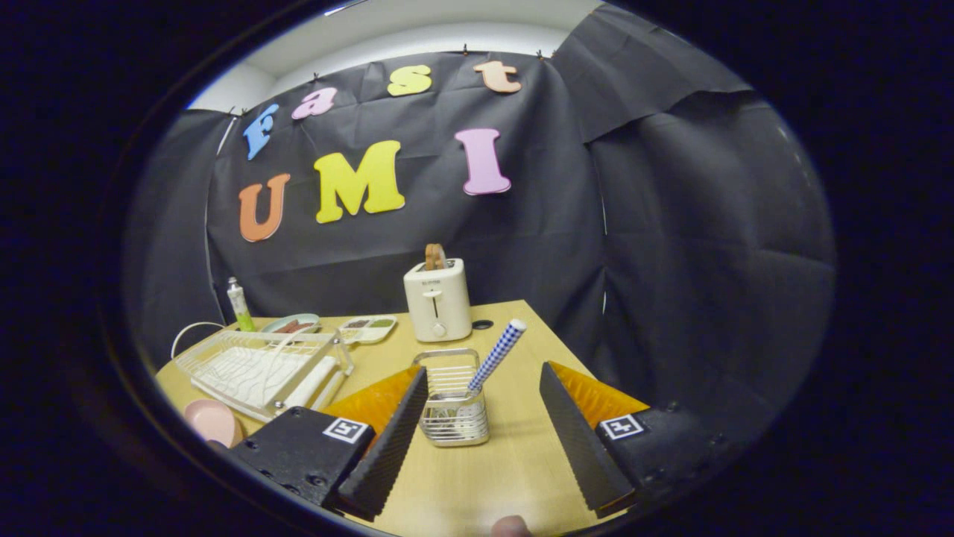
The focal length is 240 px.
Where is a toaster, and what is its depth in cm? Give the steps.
Location: (437, 300)
Edges: (408, 306), (468, 296)
Span in the image = sqrt((468 - 408)^2 + (306 - 296)^2) = 61 px
Real span: about 12.6 cm
Distance from the camera = focal length * real span / span in the image = 240 * 12.6 / 61 = 49.6 cm
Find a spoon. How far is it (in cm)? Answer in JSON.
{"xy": [497, 353], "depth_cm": 19.0}
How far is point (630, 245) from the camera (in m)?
0.685
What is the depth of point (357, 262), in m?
0.742
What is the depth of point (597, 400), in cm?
8.9
